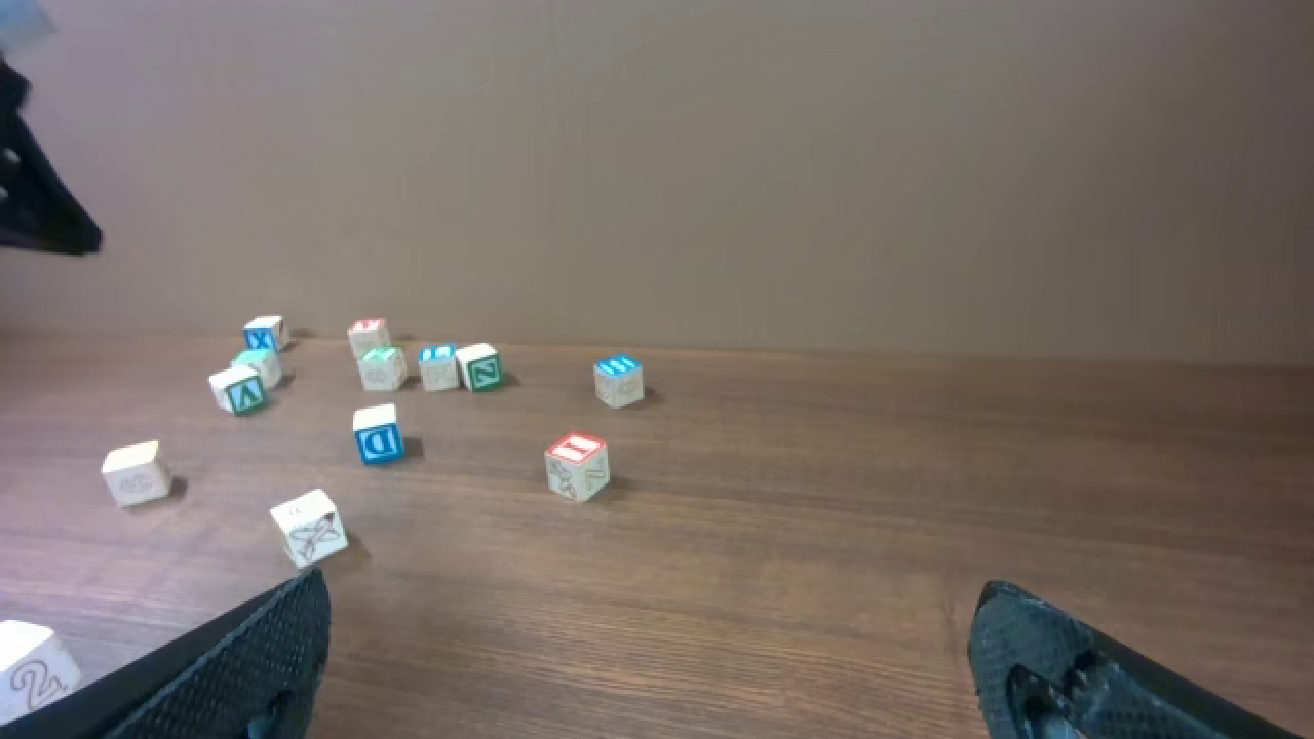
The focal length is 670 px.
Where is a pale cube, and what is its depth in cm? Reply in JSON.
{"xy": [577, 454], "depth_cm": 41.9}
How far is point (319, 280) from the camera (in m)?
0.69
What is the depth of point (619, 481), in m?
0.44
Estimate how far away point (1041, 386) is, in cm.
52.6
